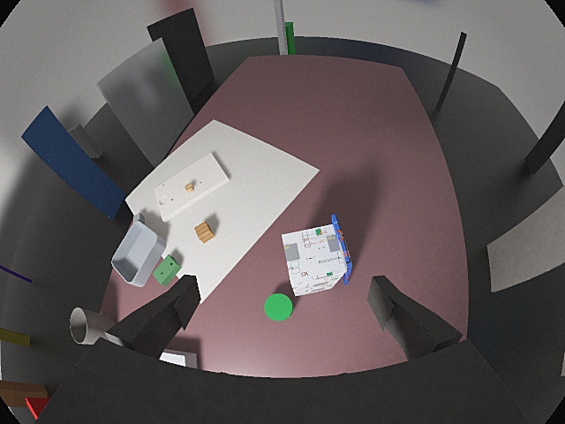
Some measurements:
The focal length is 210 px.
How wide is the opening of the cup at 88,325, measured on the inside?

8.2 centimeters.

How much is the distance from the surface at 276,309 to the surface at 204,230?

22.7 centimeters.

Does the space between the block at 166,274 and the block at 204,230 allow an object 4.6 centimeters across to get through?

Yes.

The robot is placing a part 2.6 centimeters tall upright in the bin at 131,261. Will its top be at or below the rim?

Yes.

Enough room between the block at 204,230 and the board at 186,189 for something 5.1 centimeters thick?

Yes.

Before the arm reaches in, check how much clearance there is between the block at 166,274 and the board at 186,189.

10.6 centimeters.

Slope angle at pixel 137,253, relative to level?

0°.

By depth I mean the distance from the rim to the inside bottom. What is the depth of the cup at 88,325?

10.9 centimeters.

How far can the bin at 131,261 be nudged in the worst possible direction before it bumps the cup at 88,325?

12.1 centimeters.

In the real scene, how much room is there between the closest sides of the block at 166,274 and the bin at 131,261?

2.4 centimeters.

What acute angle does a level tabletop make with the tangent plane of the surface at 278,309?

0°.

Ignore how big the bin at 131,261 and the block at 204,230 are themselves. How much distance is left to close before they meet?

9.6 centimeters.

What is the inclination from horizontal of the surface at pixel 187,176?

0°.

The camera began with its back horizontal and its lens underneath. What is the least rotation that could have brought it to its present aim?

30°.

